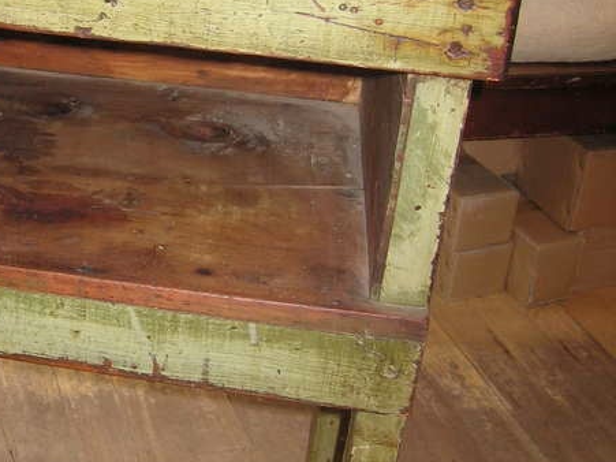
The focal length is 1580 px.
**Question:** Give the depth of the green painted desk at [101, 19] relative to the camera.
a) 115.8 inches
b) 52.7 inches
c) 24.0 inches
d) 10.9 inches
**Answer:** b

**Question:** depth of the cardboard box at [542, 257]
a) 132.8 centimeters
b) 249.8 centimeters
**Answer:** b

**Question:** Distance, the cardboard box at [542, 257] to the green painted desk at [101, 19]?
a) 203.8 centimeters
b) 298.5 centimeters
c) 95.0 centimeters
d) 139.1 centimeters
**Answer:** d

